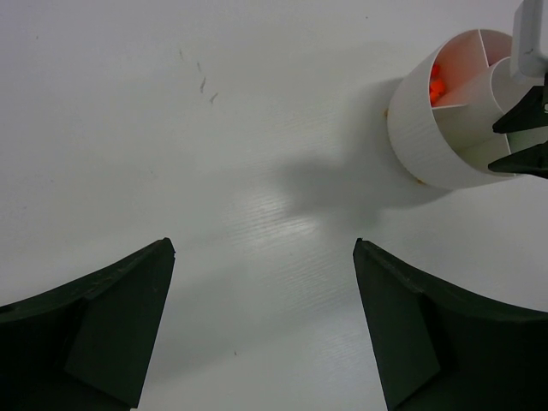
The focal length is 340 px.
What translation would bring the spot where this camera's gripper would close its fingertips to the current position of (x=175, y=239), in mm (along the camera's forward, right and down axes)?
(176, -92, 14)

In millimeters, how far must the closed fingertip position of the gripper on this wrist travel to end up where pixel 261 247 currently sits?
194

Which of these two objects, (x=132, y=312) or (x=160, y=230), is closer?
(x=132, y=312)

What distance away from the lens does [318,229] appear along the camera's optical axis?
35.6 centimetres

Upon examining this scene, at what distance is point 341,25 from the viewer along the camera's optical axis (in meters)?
0.392

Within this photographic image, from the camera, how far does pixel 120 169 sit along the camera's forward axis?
32.3cm

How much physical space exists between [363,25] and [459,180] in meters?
0.220

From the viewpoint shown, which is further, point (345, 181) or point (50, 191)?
point (345, 181)

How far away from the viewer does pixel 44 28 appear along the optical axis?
1.069 feet

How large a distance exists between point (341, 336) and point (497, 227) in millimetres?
236

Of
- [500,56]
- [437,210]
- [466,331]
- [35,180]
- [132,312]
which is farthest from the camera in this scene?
[437,210]

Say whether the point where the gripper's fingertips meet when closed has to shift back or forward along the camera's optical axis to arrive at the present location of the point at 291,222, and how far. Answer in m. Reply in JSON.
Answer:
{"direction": "forward", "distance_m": 0.202}

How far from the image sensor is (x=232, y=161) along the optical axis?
346 mm

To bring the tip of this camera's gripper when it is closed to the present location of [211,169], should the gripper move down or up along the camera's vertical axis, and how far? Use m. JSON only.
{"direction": "up", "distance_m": 0.055}

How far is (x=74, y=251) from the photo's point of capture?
0.306 meters

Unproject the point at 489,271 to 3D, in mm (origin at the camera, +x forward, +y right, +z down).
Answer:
(393, 251, 78)

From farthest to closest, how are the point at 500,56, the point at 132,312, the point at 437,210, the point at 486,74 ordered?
the point at 437,210, the point at 500,56, the point at 486,74, the point at 132,312

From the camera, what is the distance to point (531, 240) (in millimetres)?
411

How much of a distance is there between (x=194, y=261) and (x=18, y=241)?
0.513 ft

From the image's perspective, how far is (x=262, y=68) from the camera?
0.366 m

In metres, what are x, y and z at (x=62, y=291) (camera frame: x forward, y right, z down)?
(0.089, -0.058, 0.023)

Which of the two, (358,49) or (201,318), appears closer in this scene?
(201,318)

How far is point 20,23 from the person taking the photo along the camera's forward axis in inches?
12.68

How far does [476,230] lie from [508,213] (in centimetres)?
5.2

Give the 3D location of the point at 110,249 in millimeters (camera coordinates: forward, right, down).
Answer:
(313, -156, 41)

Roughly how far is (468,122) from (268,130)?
0.193 m

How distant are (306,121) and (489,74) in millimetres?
172
